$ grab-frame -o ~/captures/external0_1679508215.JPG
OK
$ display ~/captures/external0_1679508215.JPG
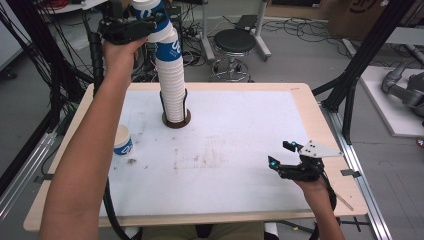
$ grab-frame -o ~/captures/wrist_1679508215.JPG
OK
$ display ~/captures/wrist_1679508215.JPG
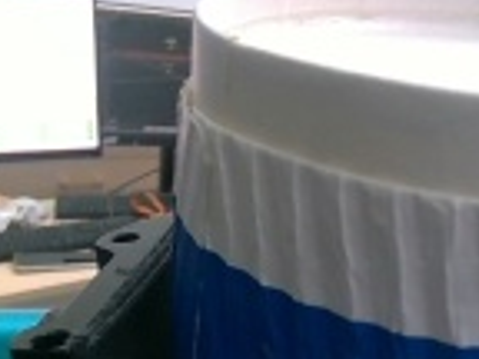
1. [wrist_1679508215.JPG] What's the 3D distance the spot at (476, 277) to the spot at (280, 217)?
18 millimetres
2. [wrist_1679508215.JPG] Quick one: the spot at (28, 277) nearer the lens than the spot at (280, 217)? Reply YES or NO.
NO
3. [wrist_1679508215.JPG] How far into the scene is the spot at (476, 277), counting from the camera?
56 millimetres
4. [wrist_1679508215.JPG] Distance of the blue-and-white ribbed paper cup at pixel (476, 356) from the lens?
57 millimetres
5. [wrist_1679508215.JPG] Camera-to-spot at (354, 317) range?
61 millimetres
